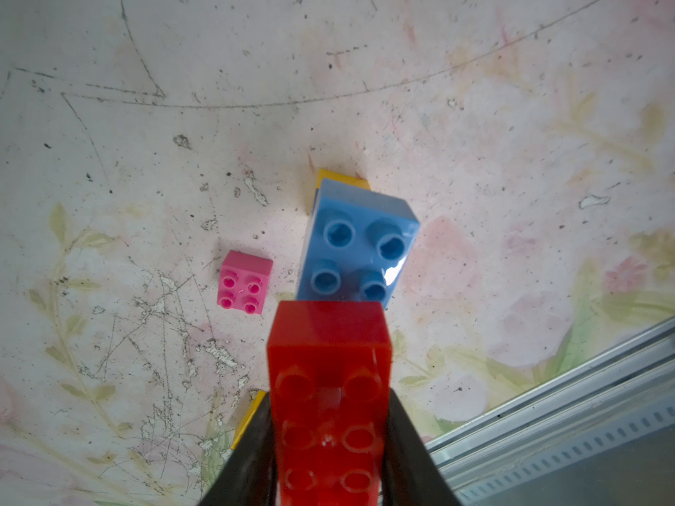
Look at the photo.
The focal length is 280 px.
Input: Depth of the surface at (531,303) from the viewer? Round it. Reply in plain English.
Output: Measured from the camera, the surface at (531,303) is 0.22 metres away.
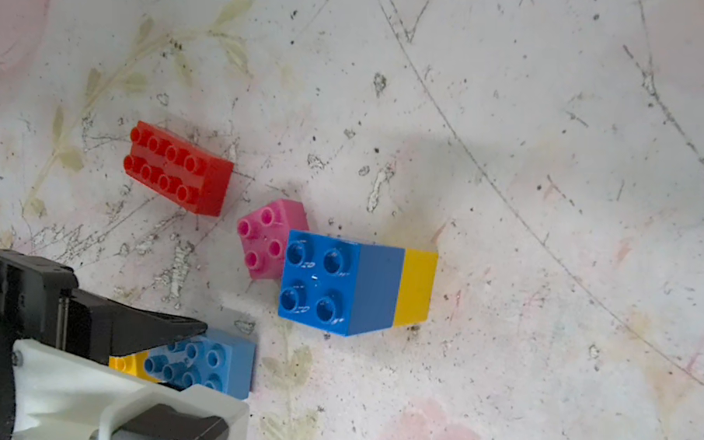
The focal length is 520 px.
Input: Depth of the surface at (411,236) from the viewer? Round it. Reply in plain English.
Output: Measured from the camera, the surface at (411,236) is 0.26 metres away.
